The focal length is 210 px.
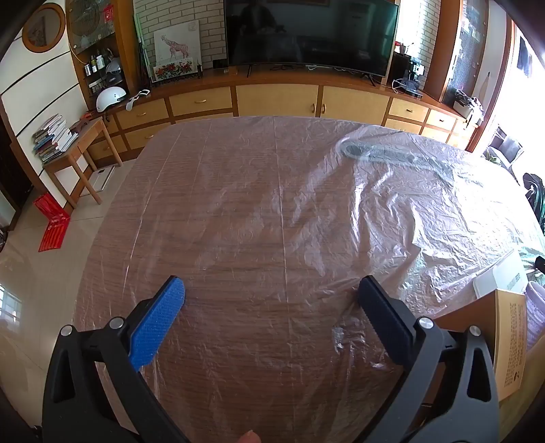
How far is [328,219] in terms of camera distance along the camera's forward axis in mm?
138

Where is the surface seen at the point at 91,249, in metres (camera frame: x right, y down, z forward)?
(-0.144, 0.021, 0.121)

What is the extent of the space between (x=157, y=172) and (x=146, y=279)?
0.102 metres

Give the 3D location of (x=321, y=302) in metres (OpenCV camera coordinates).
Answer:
(0.028, 0.044, 0.106)

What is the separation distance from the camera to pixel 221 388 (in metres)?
0.079

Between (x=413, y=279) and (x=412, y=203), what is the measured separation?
7.2 cm

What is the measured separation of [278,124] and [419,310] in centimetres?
21.5

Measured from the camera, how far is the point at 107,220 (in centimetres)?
13.8

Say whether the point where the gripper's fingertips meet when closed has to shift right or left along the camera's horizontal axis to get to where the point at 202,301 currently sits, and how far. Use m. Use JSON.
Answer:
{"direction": "left", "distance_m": 0.037}

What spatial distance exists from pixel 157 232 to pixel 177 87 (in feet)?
4.749

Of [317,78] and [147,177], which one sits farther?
[317,78]

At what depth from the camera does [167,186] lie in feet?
0.516

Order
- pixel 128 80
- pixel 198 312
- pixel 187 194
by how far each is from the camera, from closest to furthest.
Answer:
pixel 198 312
pixel 187 194
pixel 128 80

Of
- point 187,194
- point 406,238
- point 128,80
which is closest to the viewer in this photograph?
point 406,238

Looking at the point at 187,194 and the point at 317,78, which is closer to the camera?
the point at 187,194

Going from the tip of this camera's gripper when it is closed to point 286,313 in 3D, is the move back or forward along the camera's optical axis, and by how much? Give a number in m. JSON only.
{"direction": "back", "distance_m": 0.027}

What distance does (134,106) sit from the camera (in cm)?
107.9

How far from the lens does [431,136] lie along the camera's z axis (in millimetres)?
1441

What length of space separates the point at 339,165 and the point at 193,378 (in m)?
0.188

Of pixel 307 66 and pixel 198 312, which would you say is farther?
pixel 307 66

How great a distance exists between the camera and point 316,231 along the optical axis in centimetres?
13.3

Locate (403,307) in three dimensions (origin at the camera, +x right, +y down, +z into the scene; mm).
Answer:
(59, 38, 73)

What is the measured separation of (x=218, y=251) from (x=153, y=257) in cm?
4.6

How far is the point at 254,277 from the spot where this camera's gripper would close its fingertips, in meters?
0.018

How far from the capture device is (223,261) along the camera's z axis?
4.74 inches

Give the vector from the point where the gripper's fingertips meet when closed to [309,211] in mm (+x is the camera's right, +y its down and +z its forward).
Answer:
(27, -42, 12)

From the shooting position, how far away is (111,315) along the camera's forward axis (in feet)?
0.313
